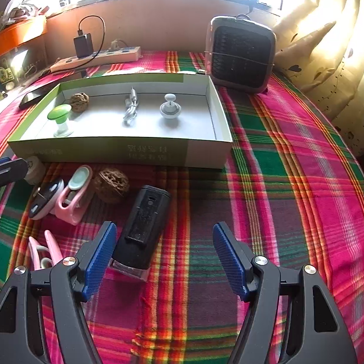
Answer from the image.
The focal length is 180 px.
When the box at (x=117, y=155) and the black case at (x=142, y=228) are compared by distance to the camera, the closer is the black case.
